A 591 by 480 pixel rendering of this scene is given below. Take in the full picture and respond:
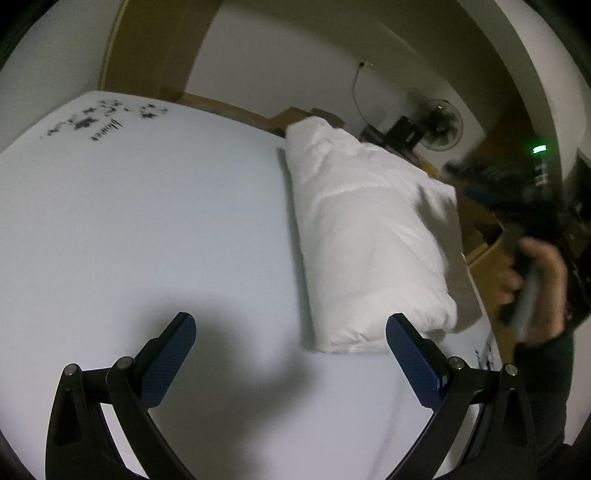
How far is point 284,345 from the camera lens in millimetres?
184

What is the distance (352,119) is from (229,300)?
1864 mm

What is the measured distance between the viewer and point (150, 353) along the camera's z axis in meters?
0.07

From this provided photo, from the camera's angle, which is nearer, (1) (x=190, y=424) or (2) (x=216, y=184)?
(1) (x=190, y=424)

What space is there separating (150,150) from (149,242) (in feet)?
0.59

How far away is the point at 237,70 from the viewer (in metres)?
1.28

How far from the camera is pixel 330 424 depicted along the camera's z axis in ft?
0.50

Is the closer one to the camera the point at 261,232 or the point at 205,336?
the point at 205,336

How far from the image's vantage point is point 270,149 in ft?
1.38

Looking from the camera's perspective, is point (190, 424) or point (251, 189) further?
point (251, 189)

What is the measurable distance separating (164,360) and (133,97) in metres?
0.65

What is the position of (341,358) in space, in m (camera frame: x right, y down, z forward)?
(0.047, 0.109, 0.197)

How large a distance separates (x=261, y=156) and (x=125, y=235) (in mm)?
272

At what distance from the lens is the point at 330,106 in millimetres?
1530

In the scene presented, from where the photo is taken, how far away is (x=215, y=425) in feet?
0.39

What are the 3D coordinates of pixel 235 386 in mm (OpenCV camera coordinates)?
(-44, 108, 148)

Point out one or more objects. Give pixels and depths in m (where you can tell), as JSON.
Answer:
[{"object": "pale white table", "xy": [147, 221], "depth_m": 0.196}, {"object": "folded white fabric garment", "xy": [369, 236]}]

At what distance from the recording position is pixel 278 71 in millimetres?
1312
